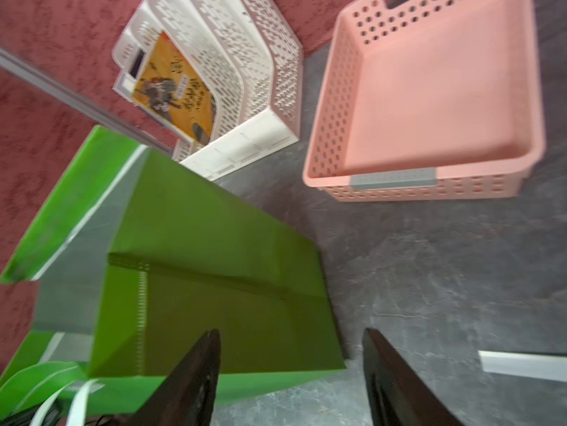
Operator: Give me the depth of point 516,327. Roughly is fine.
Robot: 0.20 m
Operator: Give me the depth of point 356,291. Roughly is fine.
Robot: 0.29 m
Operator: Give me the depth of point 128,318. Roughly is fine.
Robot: 0.13 m
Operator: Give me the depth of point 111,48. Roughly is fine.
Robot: 0.60 m
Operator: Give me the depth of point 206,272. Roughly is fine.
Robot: 0.19 m
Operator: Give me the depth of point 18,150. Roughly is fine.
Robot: 0.63 m
